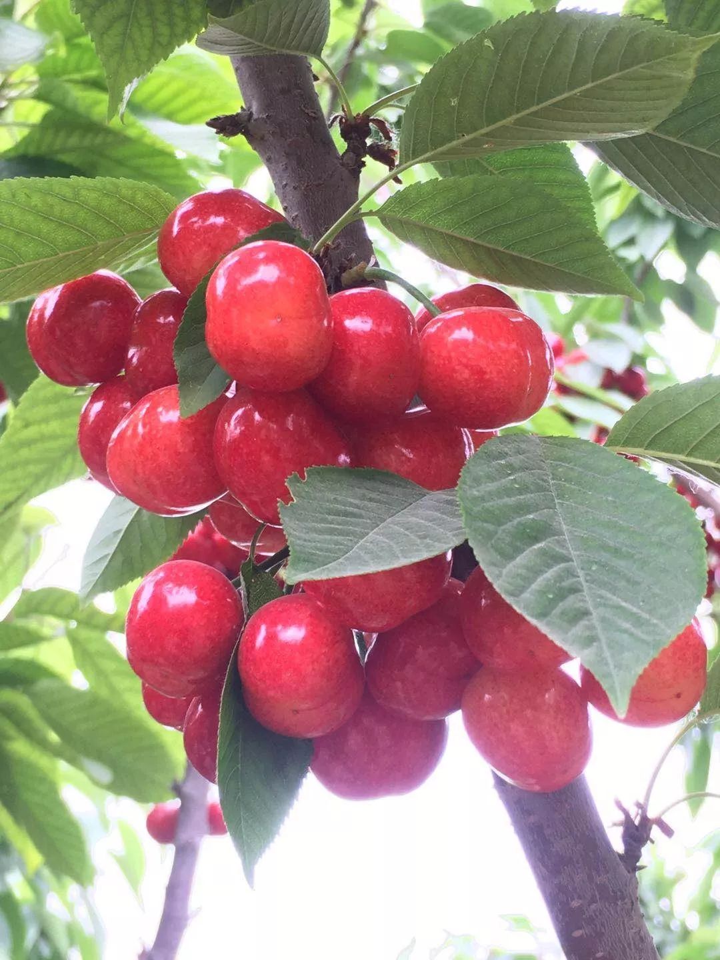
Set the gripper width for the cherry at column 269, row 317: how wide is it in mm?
My estimate is 25 mm.
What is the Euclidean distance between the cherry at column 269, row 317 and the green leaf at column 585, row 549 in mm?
approx 80 mm
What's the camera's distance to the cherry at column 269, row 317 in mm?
Maybe 278 mm.
